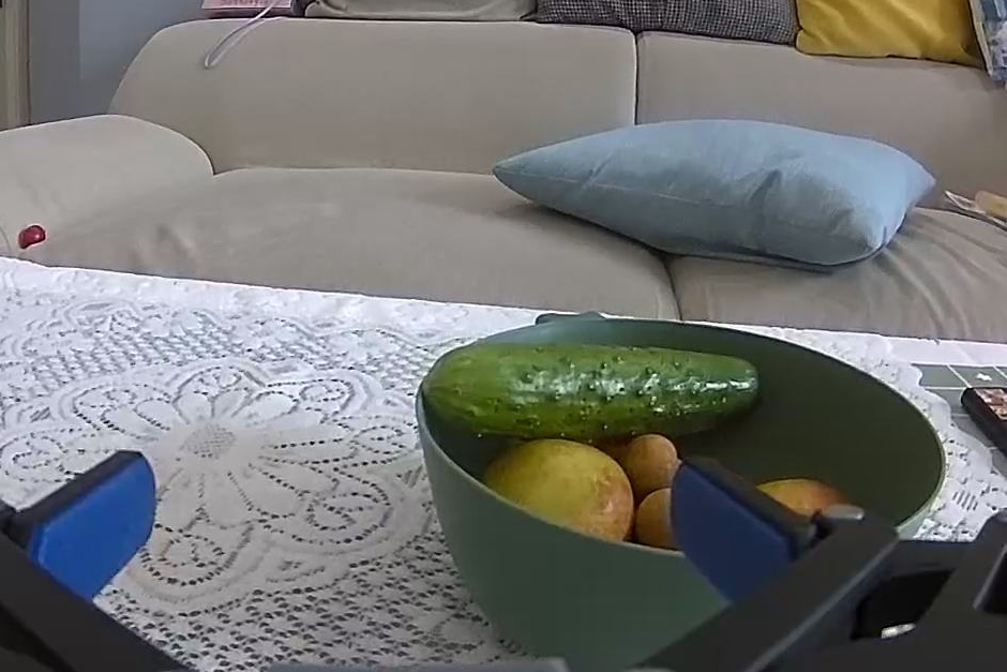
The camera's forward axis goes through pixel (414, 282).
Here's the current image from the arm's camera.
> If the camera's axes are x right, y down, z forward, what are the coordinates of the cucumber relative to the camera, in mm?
(69, 47, 302)
